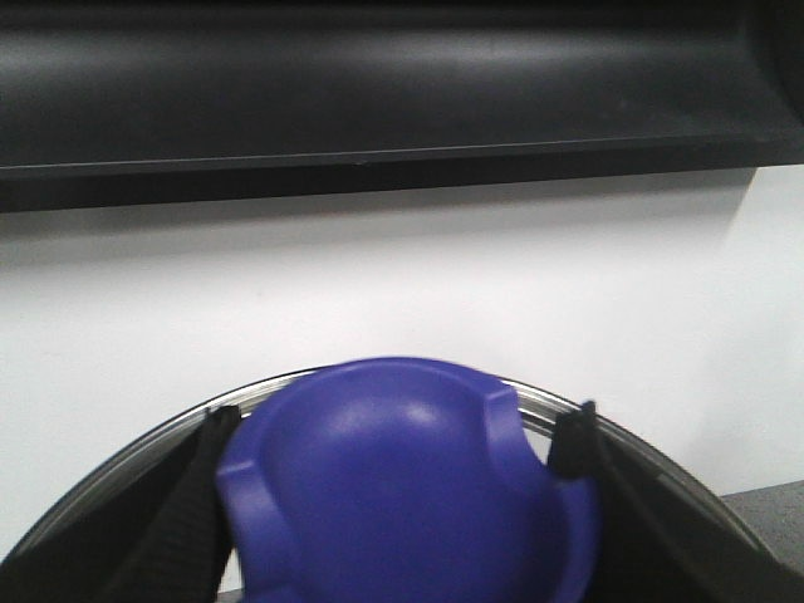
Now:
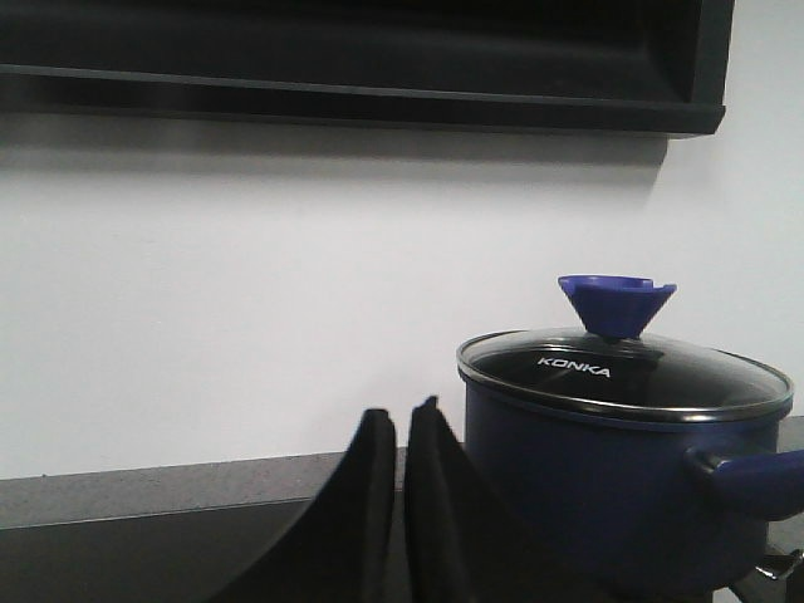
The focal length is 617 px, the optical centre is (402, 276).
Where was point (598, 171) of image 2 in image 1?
[664, 206]
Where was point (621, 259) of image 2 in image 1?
[686, 315]
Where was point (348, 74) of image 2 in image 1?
[312, 124]
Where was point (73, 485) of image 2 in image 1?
out of view
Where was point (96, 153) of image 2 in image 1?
out of view
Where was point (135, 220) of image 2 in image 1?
[29, 330]
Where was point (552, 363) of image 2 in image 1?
out of view
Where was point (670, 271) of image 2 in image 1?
[747, 325]
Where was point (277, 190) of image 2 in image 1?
[225, 271]
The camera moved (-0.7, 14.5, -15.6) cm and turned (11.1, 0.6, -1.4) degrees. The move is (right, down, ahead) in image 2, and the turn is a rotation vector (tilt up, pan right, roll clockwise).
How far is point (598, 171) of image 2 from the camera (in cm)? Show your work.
Same point in image 1: (664, 206)
Lens distortion: small
With the camera's turn undone = (664, 206) rotated by (-11.1, -0.6, 1.4) degrees = (656, 332)
Shift in y = 332 - 171 = 161 px
Pixels from centre = 332 - 276 = 56 px
Depth = (focal length * move down - pixels from centre * move ahead) / shift = (617 * 14.5 - 56 * (-15.6)) / 161 = (8946.5 - (-873.6)) / 161 = 9820.1 / 161 = 61.0 cm
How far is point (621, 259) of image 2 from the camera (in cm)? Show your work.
Same point in image 1: (686, 315)
Lens distortion: small
With the camera's turn undone = (686, 315) rotated by (-11.1, -0.6, 1.4) degrees = (685, 445)
Shift in y = 445 - 259 = 186 px
Pixels from centre = 445 - 276 = 169 px
Depth = (focal length * move down - pixels from centre * move ahead) / shift = (617 * 14.5 - 169 * (-15.6)) / 186 = (8946.5 - (-2636.4)) / 186 = 11582.9 / 186 = 62.3 cm
